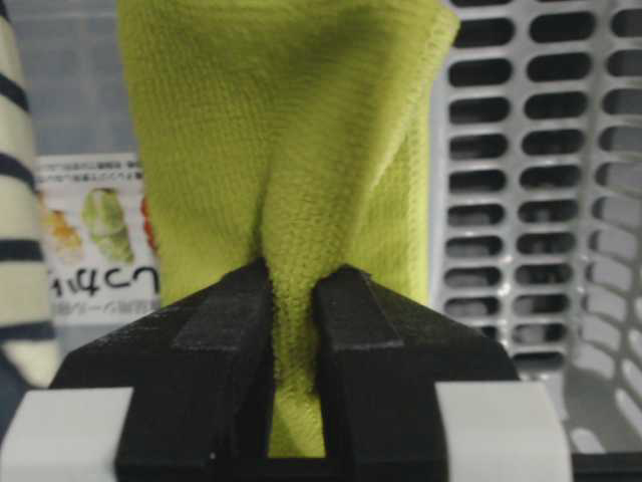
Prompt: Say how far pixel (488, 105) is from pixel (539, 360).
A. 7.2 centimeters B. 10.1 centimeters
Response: B. 10.1 centimeters

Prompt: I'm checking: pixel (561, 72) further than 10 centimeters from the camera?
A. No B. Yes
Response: B. Yes

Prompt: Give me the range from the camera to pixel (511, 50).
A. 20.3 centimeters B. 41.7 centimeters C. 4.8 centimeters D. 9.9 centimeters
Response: A. 20.3 centimeters

